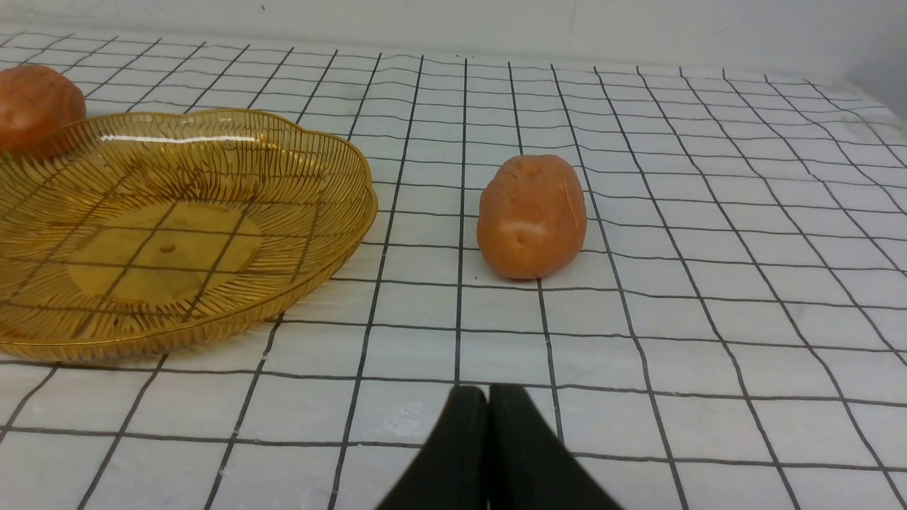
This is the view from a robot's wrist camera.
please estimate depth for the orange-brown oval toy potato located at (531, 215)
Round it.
35cm

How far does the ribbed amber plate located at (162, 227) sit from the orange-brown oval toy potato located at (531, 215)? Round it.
23cm

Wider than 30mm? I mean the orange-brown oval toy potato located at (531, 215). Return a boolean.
true

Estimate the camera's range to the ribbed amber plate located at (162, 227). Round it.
41cm

